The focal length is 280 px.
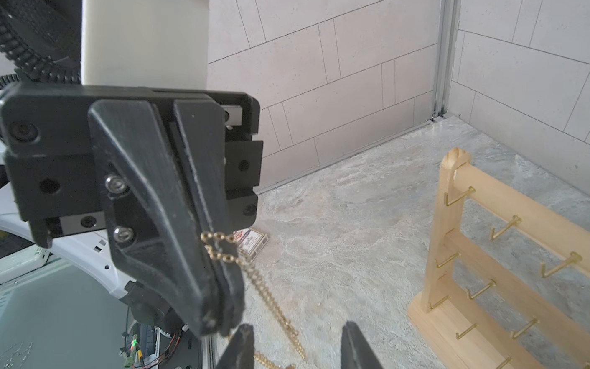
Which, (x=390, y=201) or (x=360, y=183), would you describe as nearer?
(x=390, y=201)

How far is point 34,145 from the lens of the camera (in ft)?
0.343

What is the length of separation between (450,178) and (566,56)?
1.466 feet

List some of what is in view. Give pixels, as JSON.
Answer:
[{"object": "necklace", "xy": [273, 308]}]

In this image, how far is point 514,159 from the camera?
61.6cm

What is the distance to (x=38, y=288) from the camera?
684 mm

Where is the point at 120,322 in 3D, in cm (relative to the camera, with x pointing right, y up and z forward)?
(-34.4, -25.2, 56.3)

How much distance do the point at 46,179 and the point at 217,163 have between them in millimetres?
76

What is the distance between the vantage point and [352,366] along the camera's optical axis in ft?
0.250

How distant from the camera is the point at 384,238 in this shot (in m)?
0.558

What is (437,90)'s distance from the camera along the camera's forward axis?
2.599ft

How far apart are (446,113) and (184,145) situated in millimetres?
875

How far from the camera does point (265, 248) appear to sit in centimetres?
61.2

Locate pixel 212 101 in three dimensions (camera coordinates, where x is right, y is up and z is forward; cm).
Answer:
(-3.6, 3.4, 12.2)

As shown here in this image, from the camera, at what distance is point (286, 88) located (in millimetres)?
685

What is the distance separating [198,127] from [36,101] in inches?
2.17

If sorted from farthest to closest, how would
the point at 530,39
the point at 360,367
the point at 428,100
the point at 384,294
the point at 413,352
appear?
the point at 428,100
the point at 530,39
the point at 384,294
the point at 413,352
the point at 360,367
